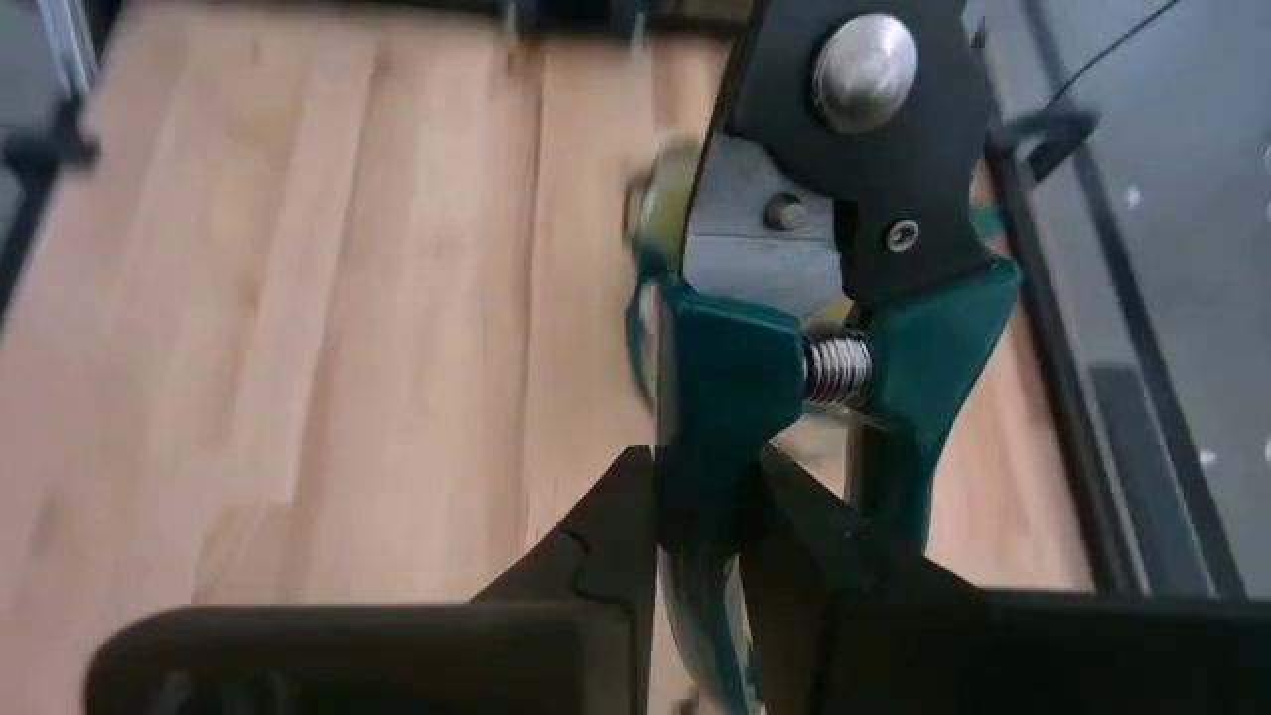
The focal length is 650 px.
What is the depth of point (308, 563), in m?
0.38
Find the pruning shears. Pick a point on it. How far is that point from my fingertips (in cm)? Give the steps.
Where the fingertips would meet: at (692, 470), depth: about 10.9 cm
Pruning shears: at (825, 378), depth: about 9.1 cm
Ahead = object depth - fingertip depth = 9.1 - 10.9 = -1.8 cm
Right of the fingertips: about 1.7 cm
Down from the fingertips: about -1.6 cm
Total distance = sqrt(ahead^2 + right^2 + down^2) = sqrt((-1.8)^2 + 1.7^2 + (-1.6)^2) = 2.9 cm
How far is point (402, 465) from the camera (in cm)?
40.8
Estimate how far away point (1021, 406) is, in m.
0.48
